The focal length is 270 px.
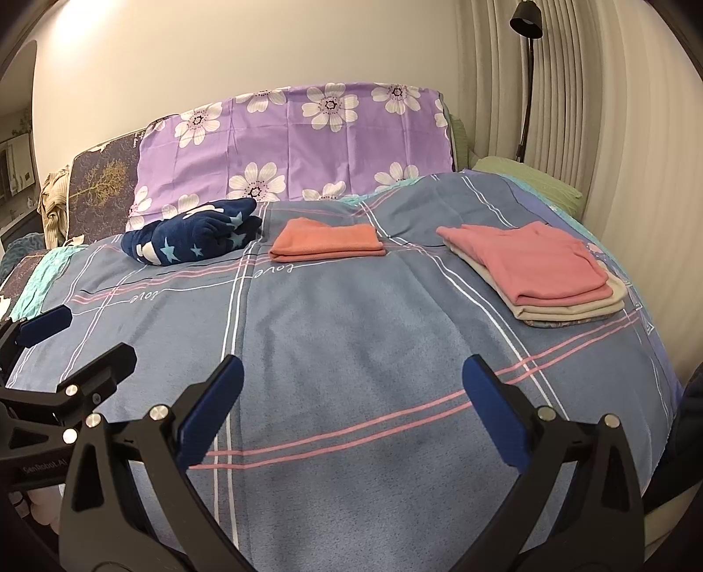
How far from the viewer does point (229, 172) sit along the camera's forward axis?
3.067 feet

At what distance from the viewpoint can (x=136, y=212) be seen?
2.755ft

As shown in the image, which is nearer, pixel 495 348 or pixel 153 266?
pixel 495 348

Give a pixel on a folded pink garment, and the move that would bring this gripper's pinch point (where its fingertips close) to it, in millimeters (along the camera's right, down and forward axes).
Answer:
(532, 263), offset (222, -55, 152)

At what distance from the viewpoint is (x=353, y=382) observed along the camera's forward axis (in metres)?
0.242

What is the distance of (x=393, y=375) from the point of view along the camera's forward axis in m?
0.243

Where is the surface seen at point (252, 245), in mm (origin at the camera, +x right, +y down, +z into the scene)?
(-195, -64, 499)

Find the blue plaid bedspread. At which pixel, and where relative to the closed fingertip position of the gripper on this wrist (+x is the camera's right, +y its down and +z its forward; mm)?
(351, 325), offset (-2, 17, 174)

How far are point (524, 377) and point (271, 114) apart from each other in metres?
1.176

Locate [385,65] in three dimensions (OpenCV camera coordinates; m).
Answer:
(0.168, -1.083, 1.049)

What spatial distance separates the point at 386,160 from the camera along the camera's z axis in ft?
3.413

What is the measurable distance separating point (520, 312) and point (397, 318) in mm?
139

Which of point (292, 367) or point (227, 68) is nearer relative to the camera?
point (292, 367)

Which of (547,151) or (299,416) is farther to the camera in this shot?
(547,151)

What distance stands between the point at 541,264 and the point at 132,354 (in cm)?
39.9

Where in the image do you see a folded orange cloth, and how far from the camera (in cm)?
(327, 242), 45.8 cm

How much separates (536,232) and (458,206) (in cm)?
27.7

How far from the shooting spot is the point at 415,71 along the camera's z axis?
42.95 inches

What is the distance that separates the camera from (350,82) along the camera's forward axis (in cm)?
97.0

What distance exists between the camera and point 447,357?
248 mm
